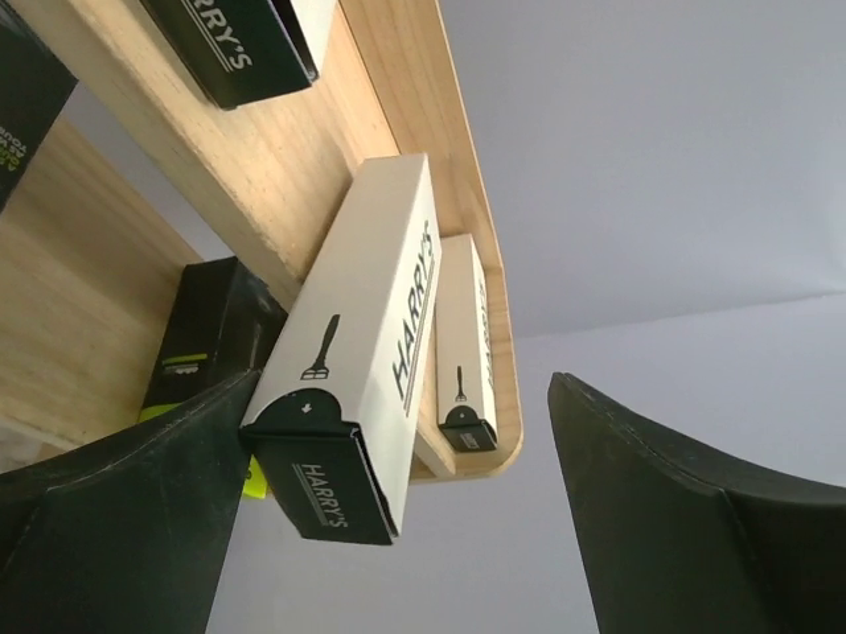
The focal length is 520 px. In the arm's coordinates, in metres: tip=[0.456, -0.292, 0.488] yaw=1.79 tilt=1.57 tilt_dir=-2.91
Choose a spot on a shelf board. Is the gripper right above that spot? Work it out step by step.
Shelf board: pixel (266, 168)
Spot straight below the gripper: (383, 391)
Offset right in the picture ≈ -0.038 m
Offset up in the picture ≈ 0.070 m
Picture right, in the arm's axes = (cos(yaw), sin(yaw)) = (cos(1.79), sin(1.79)) = (-0.217, 0.976)
Picture up, in the arm's axes = (-sin(yaw), cos(yaw)) = (-0.976, -0.217)
Move = offset right × picture right + offset up × picture up = -0.038 × (-0.217, 0.976) + 0.070 × (-0.976, -0.217) = (-0.060, -0.052) m
Goal = tip + move = (0.456, -0.292) + (-0.060, -0.052) = (0.396, -0.344) m
Length of the move = √((-0.060)² + (-0.052)²) = 0.079 m
Lined up (within 0.02 m)? 0.079 ≥ 0.02, so no
